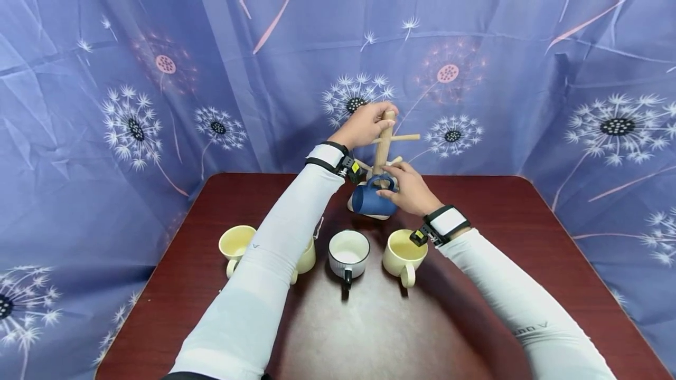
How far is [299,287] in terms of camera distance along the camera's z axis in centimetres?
55.3

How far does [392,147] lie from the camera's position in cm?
71.7

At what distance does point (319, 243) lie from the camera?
0.617 meters

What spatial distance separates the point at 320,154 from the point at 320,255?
0.304 meters

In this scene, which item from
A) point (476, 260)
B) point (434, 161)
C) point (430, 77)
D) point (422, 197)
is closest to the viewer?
point (476, 260)

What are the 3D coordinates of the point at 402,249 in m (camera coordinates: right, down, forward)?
(0.149, 0.145, 0.553)

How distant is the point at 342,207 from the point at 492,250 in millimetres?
372

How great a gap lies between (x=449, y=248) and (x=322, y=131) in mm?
431

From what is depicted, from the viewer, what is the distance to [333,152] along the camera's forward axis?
405 millimetres

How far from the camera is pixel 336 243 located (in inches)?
20.71

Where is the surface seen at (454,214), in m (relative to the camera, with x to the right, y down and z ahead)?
(0.198, 0.047, 0.419)

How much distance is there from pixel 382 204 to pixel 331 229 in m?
0.145

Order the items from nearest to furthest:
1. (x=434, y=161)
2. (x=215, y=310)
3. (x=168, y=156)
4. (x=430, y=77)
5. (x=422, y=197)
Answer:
(x=215, y=310) → (x=422, y=197) → (x=430, y=77) → (x=168, y=156) → (x=434, y=161)

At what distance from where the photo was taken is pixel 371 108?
44.9 centimetres

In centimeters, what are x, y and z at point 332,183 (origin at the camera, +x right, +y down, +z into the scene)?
(-0.4, -1.1, 40.9)

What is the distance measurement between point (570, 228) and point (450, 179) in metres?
0.332

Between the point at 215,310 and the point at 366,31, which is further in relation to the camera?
the point at 366,31

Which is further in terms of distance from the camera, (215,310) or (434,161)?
(434,161)

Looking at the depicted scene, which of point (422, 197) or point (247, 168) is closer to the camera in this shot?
point (422, 197)

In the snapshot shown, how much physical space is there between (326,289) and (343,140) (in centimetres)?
35.0

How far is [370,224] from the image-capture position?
661 mm

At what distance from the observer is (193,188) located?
0.756m

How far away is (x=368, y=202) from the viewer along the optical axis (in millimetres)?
584
